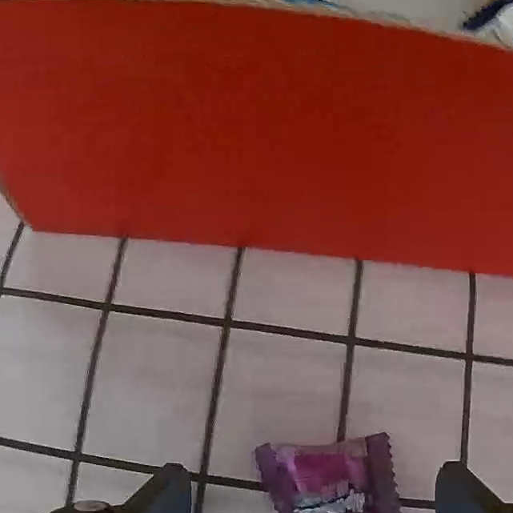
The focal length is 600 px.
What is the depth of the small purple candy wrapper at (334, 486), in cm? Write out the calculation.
Actual size ~ 3.5 cm
Edges: (267, 492), (394, 481)
Apparent size = sqrt((394 - 267)**2 + (492 - 481)**2) = 127 px
Distance = focal length * actual size / apparent size = 600 * 3.5 / 127 = 16.5 cm
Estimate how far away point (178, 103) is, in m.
0.114
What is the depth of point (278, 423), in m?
0.175
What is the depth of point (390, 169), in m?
0.134
